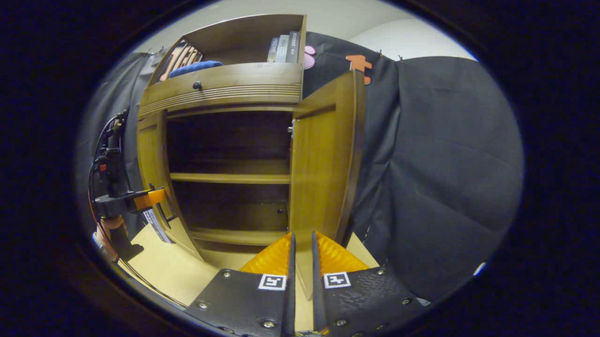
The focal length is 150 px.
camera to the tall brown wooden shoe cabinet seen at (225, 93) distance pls 24.9 centimetres
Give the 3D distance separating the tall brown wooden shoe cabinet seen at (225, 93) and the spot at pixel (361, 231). 107.8 centimetres
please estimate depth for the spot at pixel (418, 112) 51.3 centimetres
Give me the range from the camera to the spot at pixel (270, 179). 33.8 centimetres
